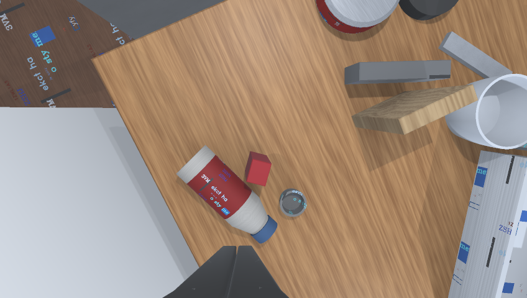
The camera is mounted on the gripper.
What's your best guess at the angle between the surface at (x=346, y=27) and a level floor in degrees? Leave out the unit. 89
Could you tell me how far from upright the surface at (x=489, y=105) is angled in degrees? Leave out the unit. 90
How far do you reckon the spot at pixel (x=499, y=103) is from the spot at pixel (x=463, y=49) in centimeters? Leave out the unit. 8.0
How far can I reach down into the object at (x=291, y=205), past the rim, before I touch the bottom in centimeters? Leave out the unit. 1.3
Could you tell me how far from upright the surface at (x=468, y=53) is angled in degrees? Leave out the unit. 90
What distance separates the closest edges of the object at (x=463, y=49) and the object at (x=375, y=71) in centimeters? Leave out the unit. 2.5
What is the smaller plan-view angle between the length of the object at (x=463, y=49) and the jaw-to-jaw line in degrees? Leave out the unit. 30
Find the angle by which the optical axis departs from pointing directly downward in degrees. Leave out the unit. 9
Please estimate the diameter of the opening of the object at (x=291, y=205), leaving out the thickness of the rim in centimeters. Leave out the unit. 2.6
